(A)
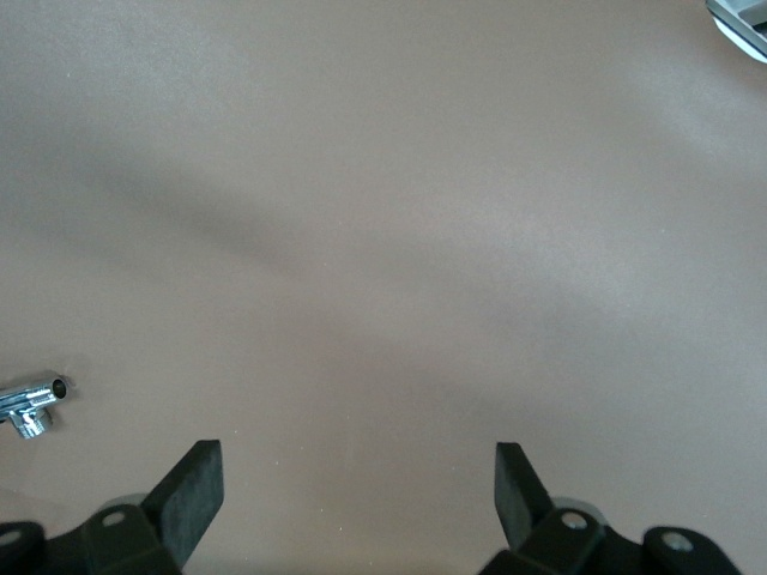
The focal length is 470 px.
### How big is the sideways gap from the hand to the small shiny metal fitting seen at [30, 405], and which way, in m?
Just about 0.238 meters to the left.

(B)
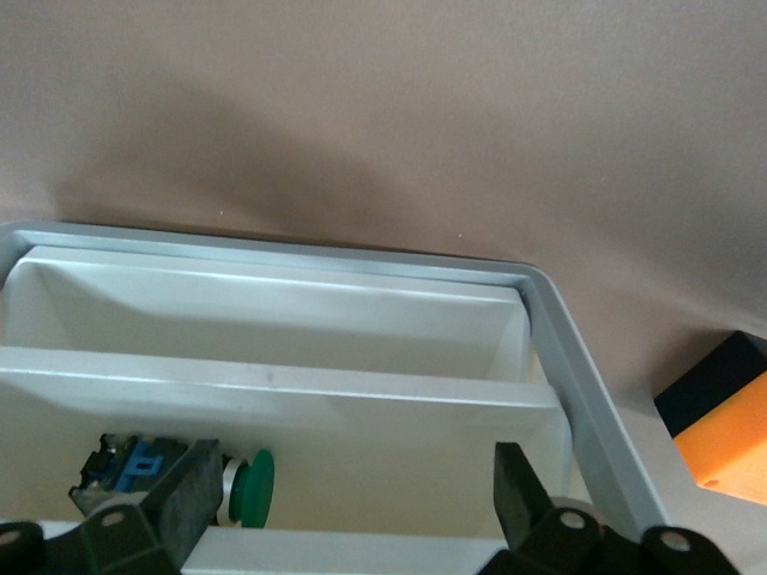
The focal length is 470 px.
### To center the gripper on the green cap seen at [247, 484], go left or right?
left

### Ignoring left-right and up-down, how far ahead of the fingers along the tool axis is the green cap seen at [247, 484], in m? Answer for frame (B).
About 0.035 meters.

